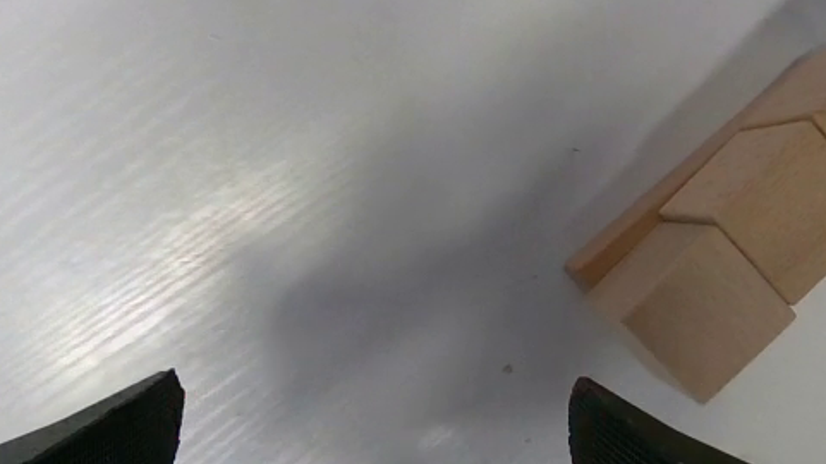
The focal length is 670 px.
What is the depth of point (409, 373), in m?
0.19
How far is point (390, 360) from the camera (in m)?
0.19
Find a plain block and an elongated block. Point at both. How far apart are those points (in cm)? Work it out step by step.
Plain block: at (780, 189), depth ≈ 14.7 cm
Elongated block: at (696, 306), depth ≈ 15.0 cm
Offset across the image ≈ 3.1 cm
Depth offset = 15.0 - 14.7 = 0.3 cm
Total distance = sqrt(offset across the image^2 + depth offset^2) = sqrt(3.1^2 + 0.3^2) = 3.1 cm
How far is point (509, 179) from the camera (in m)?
0.19
